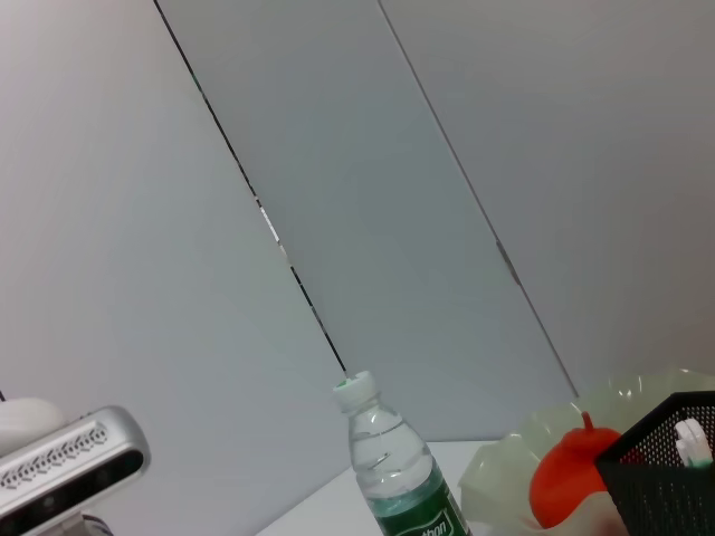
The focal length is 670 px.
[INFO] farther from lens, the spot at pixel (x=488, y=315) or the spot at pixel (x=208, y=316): spot at pixel (x=208, y=316)
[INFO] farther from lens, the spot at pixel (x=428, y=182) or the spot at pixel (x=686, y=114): spot at pixel (x=428, y=182)
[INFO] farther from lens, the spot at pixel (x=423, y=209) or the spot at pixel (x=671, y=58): spot at pixel (x=423, y=209)
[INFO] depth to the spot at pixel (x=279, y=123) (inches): 34
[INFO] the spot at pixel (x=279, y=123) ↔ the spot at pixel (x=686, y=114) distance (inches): 21
